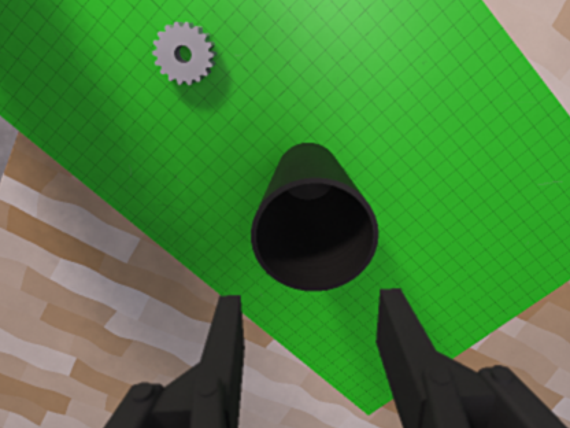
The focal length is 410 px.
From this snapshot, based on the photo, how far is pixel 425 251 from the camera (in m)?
0.348

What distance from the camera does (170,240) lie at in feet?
1.141

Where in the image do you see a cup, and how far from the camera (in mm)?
(313, 222), 295 mm

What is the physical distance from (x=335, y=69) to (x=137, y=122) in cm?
15.3

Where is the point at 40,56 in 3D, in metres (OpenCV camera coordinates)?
(-0.176, -0.114, 0.284)

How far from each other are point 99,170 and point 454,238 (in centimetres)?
29.4

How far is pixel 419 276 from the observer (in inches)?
14.11

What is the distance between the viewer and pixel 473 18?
10.51 inches

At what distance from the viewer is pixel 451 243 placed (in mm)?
344

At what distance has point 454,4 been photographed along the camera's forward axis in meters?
0.263

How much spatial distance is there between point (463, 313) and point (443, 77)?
213 mm

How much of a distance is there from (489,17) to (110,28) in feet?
0.869

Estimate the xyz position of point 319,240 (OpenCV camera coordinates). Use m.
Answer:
(0.024, 0.017, 0.275)

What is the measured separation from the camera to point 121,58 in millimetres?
284

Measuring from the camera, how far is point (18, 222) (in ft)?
1.127

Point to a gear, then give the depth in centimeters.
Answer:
(173, 52), 26.7 centimeters
